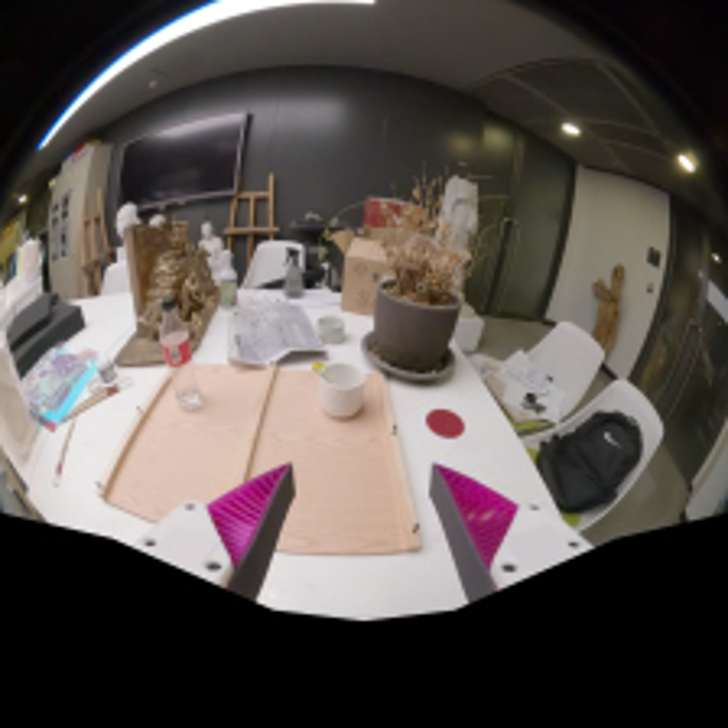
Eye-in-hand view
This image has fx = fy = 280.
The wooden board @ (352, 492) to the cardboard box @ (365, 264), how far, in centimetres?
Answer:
75.8 cm
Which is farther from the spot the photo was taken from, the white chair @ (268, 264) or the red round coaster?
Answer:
The white chair
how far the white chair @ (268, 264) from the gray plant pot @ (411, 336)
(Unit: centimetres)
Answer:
160.7 cm
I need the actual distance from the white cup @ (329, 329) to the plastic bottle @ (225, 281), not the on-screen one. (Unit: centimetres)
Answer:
45.2 cm
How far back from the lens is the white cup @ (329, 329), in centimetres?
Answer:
81.5 cm
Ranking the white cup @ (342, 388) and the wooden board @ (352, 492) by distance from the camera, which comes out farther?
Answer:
The white cup
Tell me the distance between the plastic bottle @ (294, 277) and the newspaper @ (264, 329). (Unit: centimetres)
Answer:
31.9 cm
